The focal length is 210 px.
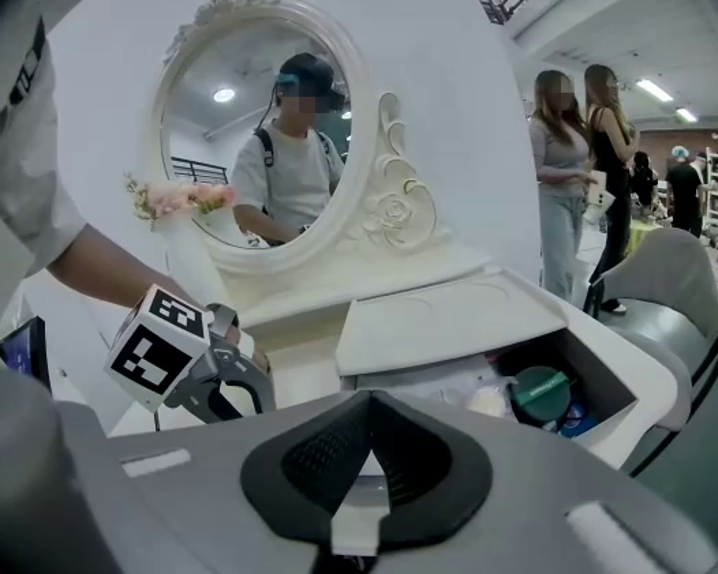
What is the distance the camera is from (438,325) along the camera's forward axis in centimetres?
21.9

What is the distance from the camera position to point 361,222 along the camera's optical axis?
0.410 metres

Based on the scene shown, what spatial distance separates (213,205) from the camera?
450 mm

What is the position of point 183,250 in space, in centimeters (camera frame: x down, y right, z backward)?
(-7.1, -34.3, -33.7)

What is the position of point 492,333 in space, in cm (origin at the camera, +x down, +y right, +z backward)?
(4.7, 13.1, -17.9)

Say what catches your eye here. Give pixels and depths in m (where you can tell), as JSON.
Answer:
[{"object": "open drawer", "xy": [625, 378]}, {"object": "green-lidded jar", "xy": [537, 393], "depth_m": 0.128}]

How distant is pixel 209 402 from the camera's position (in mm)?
181

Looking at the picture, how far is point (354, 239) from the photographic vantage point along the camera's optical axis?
1.383ft

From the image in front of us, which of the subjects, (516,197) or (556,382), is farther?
(516,197)

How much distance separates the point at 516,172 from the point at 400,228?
1.146ft

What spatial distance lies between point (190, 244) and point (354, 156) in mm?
362

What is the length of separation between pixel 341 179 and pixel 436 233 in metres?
0.222

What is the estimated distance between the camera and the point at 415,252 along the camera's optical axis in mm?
424

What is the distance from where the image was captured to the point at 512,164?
386 mm

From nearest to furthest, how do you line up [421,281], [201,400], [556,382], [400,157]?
[556,382], [201,400], [421,281], [400,157]

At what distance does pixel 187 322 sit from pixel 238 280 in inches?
12.31

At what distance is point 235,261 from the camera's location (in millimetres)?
419

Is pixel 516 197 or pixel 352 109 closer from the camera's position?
pixel 352 109
